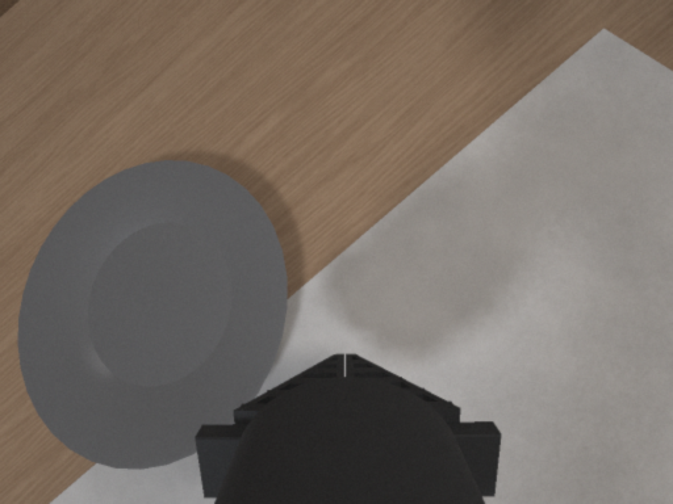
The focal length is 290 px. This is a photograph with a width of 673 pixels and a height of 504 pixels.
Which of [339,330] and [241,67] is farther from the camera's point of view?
[241,67]

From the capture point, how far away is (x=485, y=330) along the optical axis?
0.529 feet

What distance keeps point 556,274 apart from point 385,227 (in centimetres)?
9.6

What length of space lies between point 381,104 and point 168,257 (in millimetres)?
179

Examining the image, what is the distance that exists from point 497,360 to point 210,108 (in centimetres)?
25.7

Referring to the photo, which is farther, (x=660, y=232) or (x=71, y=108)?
(x=71, y=108)

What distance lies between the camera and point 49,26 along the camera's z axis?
0.28 meters

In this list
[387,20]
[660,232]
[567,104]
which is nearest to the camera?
[660,232]

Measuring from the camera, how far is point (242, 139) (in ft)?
0.70

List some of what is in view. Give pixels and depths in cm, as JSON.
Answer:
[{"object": "plate", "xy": [151, 313], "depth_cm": 19.4}]

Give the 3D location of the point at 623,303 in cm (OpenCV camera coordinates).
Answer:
(14.9, 2.7, 15.3)

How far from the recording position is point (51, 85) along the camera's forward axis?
259 mm

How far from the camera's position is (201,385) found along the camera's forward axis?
6.84 inches

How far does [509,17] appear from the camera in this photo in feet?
0.65

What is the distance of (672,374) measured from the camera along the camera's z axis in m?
0.14

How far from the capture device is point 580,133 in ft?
0.57

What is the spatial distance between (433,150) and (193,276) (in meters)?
0.18

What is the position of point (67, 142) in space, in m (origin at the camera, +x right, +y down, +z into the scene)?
(-0.222, -0.091, 0.243)
